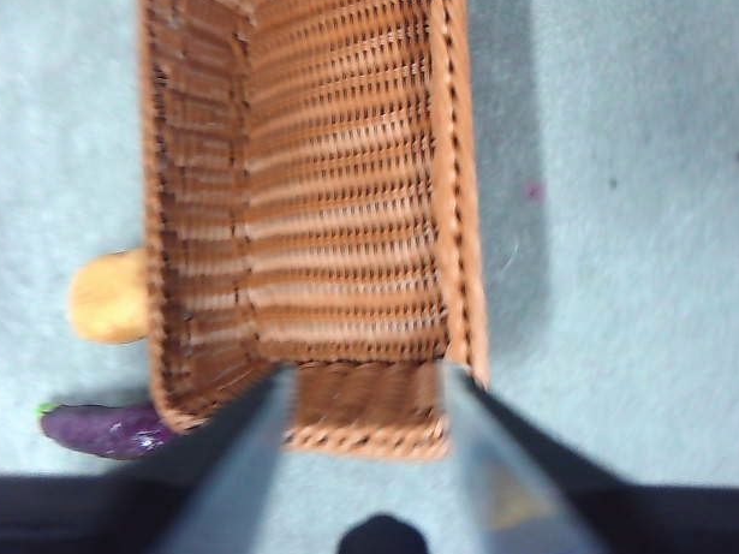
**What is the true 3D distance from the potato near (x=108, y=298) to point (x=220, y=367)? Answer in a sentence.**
Point (x=220, y=367) lies at a distance from the potato near (x=108, y=298) of about 9.7 cm.

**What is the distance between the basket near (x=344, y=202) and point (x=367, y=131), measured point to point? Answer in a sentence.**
From the basket near (x=344, y=202) to point (x=367, y=131) it is 4.0 cm.

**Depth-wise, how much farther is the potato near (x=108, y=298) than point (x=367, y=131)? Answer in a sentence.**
The potato near (x=108, y=298) sits deeper in the scene than point (x=367, y=131), by 5.0 cm.

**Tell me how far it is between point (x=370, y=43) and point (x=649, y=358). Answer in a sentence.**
The estimated distance from point (x=649, y=358) to point (x=370, y=43) is 21.4 cm.

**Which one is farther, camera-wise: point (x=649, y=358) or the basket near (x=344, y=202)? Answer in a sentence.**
Of point (x=649, y=358) and the basket near (x=344, y=202), the one farther from the camera is the basket near (x=344, y=202).

